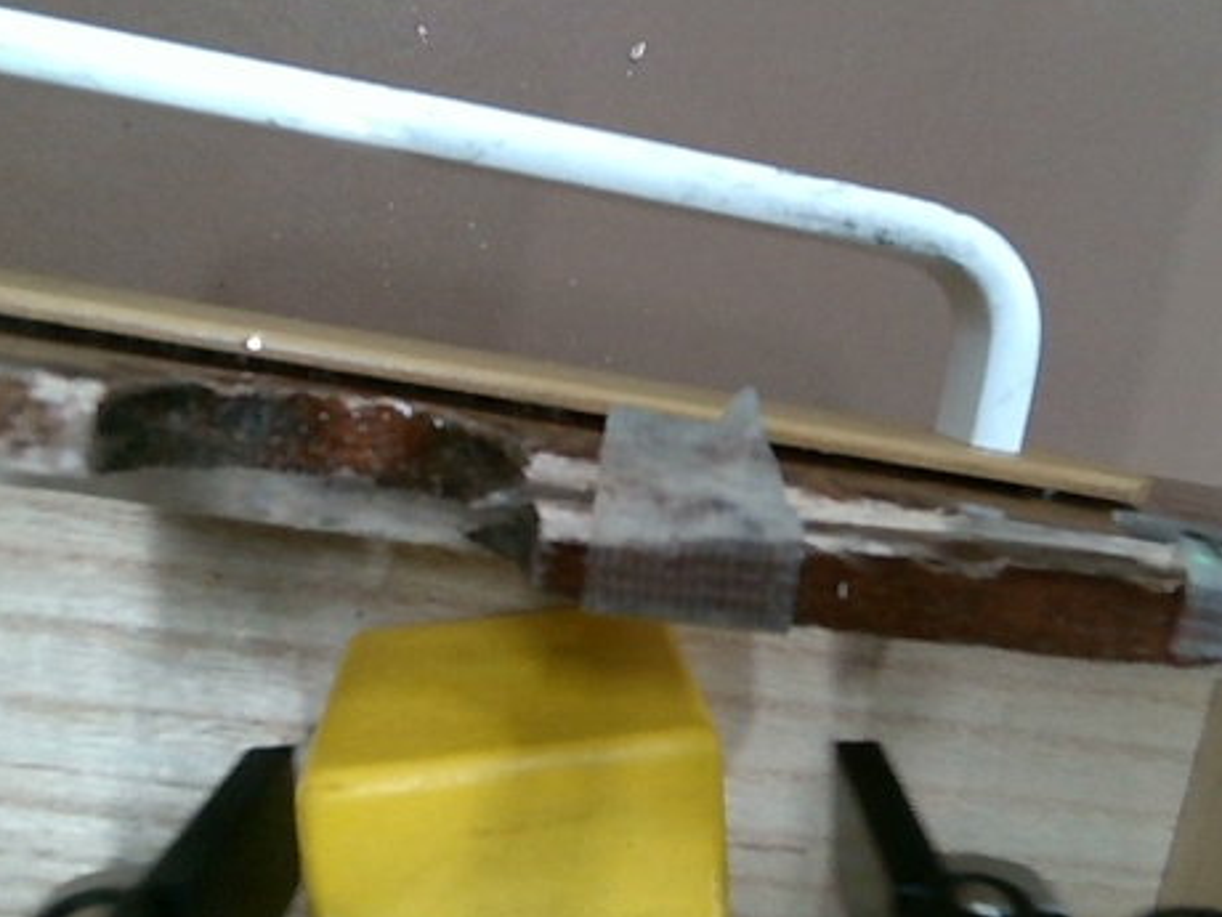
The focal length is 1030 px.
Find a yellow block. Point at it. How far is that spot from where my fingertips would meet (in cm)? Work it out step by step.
Where the fingertips would meet: pixel (565, 772), depth ≈ 16.4 cm
Yellow block: pixel (511, 825), depth ≈ 11.2 cm
Ahead = object depth - fingertip depth = 11.2 - 16.4 = -5.2 cm
Right of the fingertips ≈ -0.3 cm
Down from the fingertips ≈ -1.3 cm
Distance = √(ahead² + right² + down²) = √((-5.2)² + (-0.3)² + (-1.3)²) = 5.4 cm
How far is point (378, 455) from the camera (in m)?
0.10
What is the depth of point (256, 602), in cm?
15.6
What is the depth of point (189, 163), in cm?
25.4
